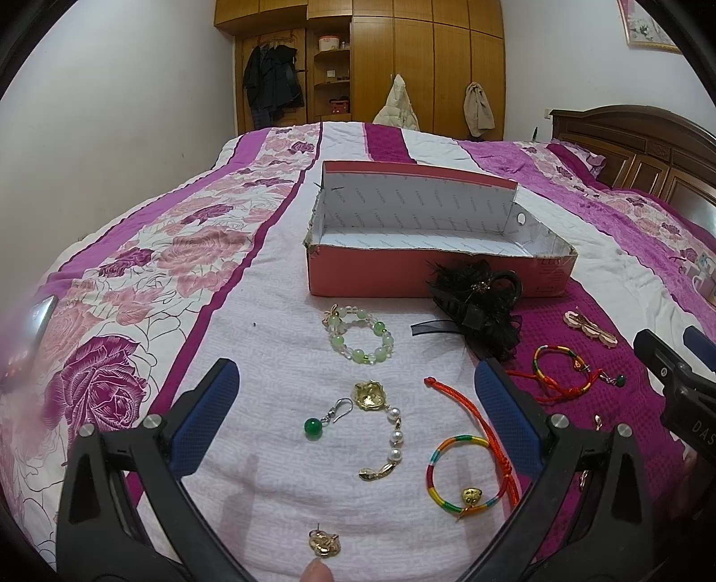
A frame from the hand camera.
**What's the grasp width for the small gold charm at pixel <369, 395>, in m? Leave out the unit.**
0.019

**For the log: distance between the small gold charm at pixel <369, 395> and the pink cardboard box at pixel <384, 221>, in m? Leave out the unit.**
0.260

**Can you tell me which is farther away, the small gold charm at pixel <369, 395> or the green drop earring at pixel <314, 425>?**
small gold charm

